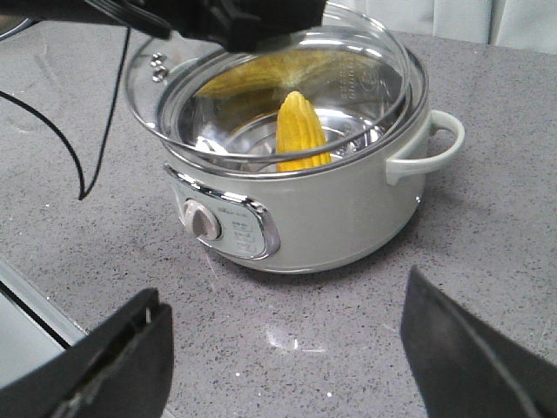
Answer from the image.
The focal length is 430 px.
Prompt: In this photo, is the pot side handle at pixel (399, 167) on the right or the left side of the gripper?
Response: right

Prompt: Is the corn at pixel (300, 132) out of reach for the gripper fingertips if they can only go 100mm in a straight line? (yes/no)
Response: yes

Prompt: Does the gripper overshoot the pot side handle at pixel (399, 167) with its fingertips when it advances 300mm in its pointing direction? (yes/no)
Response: yes

